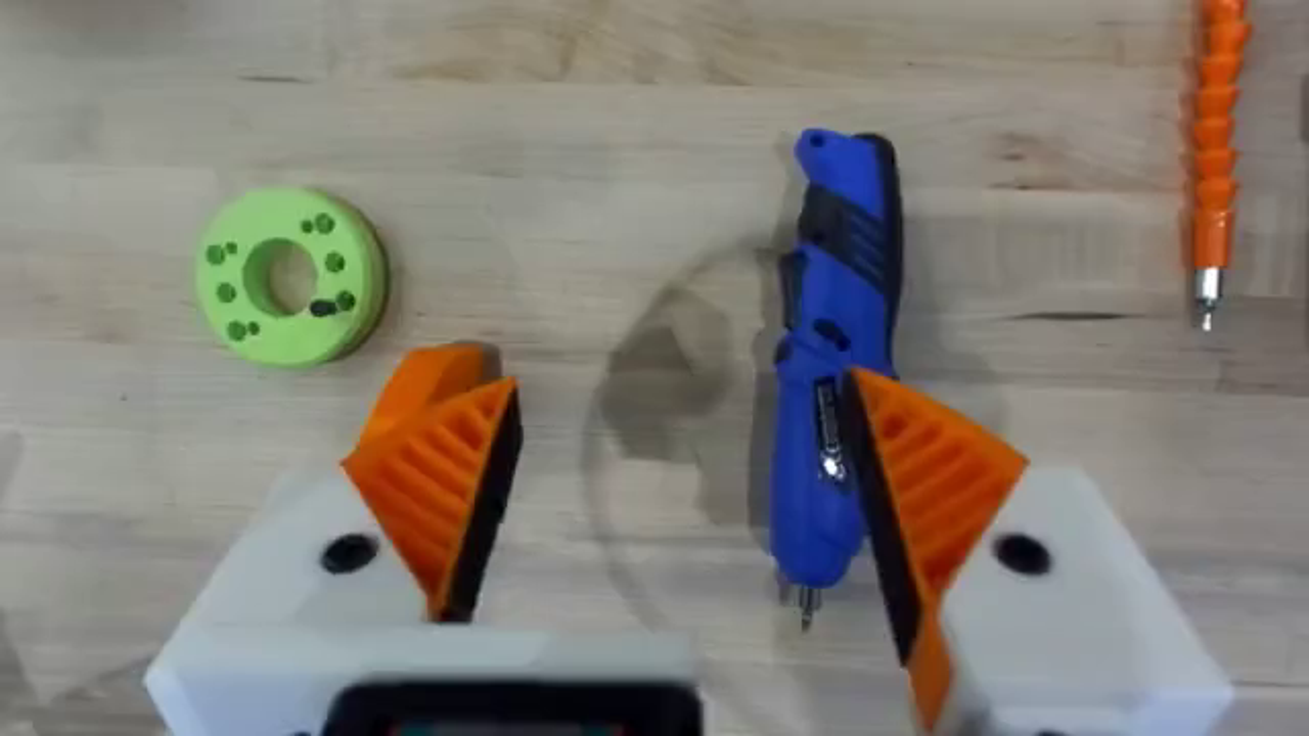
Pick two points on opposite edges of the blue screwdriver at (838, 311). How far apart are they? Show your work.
Actual size ≈ 19.9 cm
Opposite edges: (826, 586), (846, 135)
Size in the image = sqrt((846 - 826)^2 + (586 - 135)^2) = 451 px
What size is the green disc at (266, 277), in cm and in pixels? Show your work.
Actual size ≈ 9.1 cm
Opposite edges: (197, 277), (385, 277)
Size in the image = 385 - 197 = 188 px
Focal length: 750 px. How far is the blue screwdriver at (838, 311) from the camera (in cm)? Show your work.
Depth = focal length * actual size / size in the image = 750 * 19.9 / 451 = 33.1 cm
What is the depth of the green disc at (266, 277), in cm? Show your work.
Depth = focal length * actual size / size in the image = 750 * 9.1 / 188 = 36.3 cm
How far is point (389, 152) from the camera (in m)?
0.376
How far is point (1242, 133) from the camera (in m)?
0.347
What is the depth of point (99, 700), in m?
0.409
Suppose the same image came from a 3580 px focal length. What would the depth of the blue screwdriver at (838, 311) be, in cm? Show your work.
Depth = focal length * actual size / size in the image = 3580 * 19.9 / 451 = 158.0 cm
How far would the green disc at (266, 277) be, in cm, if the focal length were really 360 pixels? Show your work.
Depth = focal length * actual size / size in the image = 360 * 9.1 / 188 = 17.4 cm
